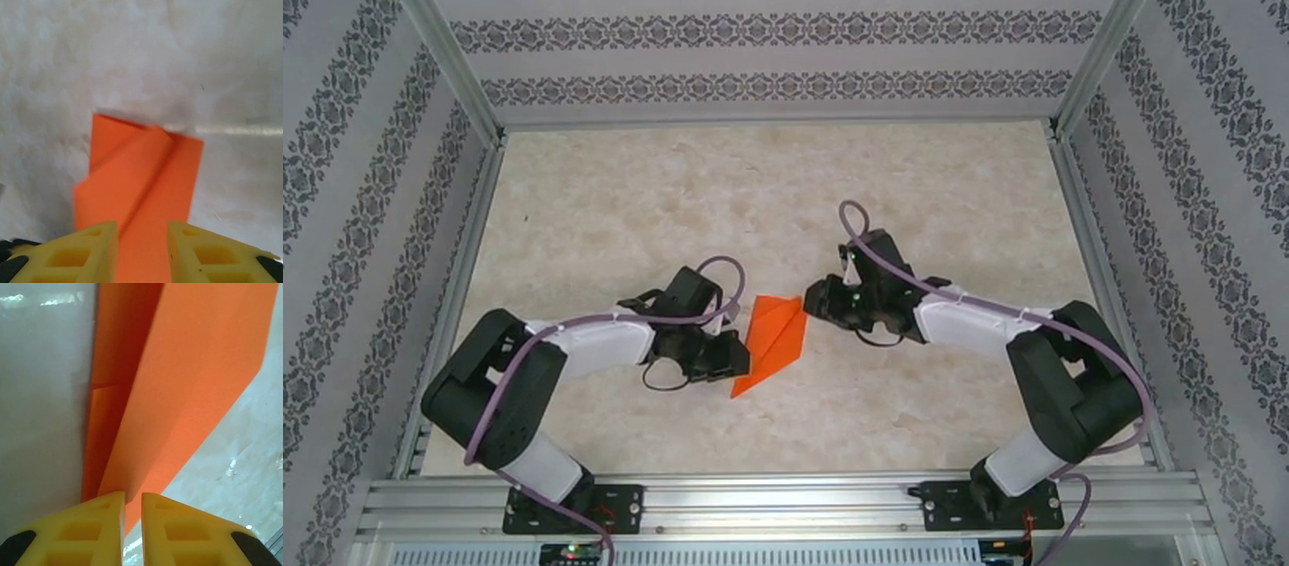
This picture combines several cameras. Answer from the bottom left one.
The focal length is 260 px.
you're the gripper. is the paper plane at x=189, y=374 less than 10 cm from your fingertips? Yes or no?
Yes
